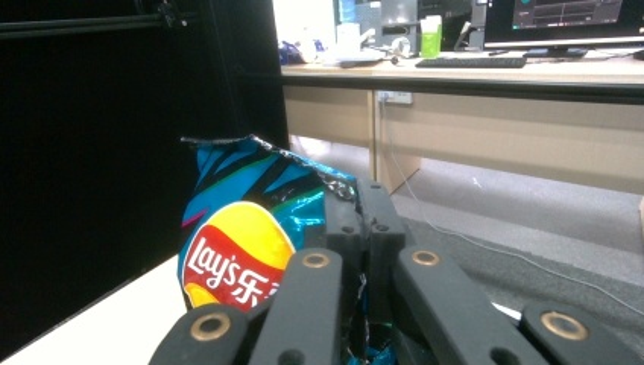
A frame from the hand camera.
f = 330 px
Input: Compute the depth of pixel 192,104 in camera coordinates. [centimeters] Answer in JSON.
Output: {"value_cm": 134.5}
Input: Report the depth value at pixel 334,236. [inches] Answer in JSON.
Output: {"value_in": 3.2}
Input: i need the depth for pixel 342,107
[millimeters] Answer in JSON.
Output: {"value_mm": 1715}
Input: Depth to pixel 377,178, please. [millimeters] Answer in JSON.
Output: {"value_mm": 1788}
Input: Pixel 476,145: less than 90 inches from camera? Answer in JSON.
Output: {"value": true}
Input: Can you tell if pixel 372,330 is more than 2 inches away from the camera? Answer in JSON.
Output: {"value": true}
